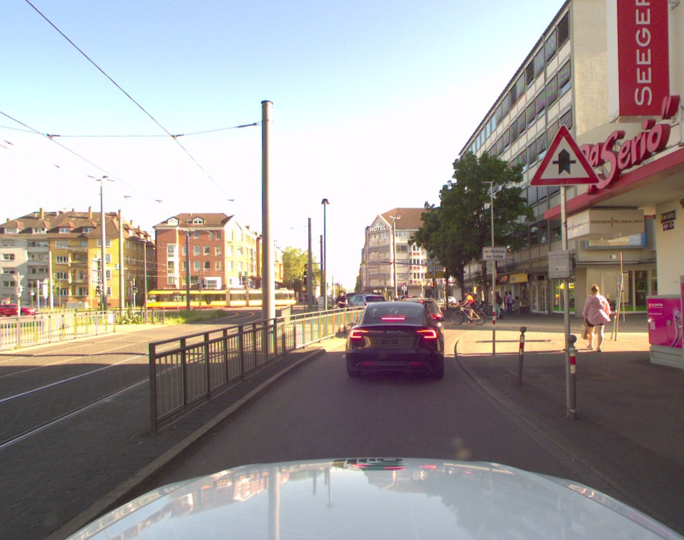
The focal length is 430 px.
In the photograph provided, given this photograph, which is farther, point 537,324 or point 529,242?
point 529,242

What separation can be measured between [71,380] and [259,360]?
3250 mm

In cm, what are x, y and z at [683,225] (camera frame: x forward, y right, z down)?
(814, 668, -85)

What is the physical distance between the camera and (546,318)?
83.1ft

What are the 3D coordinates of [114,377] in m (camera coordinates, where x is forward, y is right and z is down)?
(7.90, -4.10, 1.94)

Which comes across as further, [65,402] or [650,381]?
[650,381]

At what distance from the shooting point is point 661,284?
8.66m

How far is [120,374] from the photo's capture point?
8259mm

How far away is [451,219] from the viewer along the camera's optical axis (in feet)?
107

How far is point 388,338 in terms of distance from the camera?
294 inches

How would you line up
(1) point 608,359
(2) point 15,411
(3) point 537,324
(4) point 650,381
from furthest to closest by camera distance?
(3) point 537,324
(1) point 608,359
(4) point 650,381
(2) point 15,411

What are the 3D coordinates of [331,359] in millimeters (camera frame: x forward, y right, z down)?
(10293, -227, 2145)

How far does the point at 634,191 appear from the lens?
26.0ft

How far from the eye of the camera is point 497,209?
2885cm

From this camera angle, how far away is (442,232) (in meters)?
31.3

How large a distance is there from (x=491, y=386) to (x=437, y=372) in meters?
1.20

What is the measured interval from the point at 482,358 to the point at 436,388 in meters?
3.47

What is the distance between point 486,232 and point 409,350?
83.8 ft

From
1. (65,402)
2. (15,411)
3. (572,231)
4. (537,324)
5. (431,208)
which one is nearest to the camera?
(15,411)

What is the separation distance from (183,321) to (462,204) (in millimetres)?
19249

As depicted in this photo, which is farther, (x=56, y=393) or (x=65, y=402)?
(x=56, y=393)

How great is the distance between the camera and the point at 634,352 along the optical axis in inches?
390

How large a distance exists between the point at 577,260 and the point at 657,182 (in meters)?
21.0
